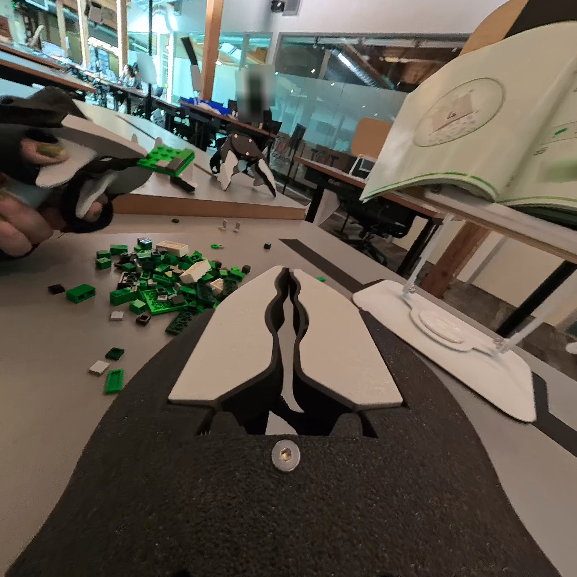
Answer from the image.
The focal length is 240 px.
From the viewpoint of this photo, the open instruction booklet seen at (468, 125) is 25.1 centimeters away.
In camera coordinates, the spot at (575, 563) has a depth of 14.9 centimeters.
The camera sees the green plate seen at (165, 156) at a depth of 19.4 centimeters.
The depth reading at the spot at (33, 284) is 20.0 centimeters.
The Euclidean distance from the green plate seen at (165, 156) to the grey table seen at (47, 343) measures 16.0 centimeters.
